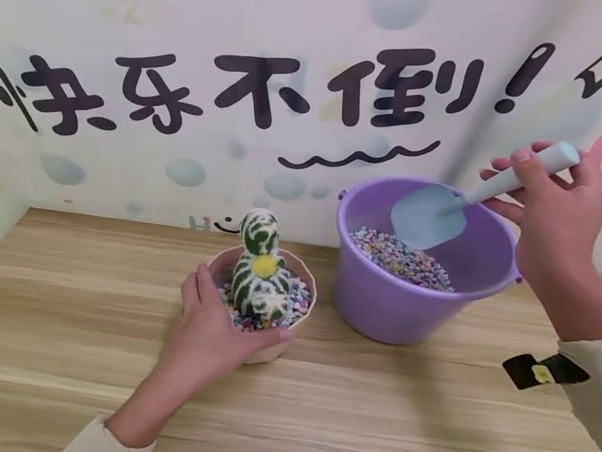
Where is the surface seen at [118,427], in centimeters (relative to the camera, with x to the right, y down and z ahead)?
(-14.6, 17.7, 31.2)

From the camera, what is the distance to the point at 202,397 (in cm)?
47.0

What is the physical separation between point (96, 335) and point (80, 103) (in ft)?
1.084

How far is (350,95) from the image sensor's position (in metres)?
0.447

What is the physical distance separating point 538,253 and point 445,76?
0.215 meters

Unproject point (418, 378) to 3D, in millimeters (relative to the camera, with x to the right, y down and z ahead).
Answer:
(147, 213, 532)

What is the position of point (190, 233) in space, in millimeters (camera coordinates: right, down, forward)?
(-187, 14, 662)

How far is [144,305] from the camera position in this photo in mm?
552

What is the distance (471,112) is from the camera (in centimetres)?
46.9

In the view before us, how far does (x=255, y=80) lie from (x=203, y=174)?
18.3 cm

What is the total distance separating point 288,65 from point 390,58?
0.103 metres

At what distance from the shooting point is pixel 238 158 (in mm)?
533

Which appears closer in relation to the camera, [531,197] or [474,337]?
[531,197]

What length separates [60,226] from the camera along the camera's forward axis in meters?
0.643

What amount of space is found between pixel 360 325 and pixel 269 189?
242 mm

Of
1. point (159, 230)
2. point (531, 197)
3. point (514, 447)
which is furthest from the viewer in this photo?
point (159, 230)

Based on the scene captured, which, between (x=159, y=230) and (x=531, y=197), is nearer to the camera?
(x=531, y=197)

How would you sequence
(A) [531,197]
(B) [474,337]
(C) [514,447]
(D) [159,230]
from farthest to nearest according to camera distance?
(D) [159,230] → (B) [474,337] → (C) [514,447] → (A) [531,197]

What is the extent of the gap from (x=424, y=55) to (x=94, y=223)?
1.870 feet

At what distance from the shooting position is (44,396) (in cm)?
45.7

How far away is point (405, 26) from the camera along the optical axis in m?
0.385

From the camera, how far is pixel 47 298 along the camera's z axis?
538 mm
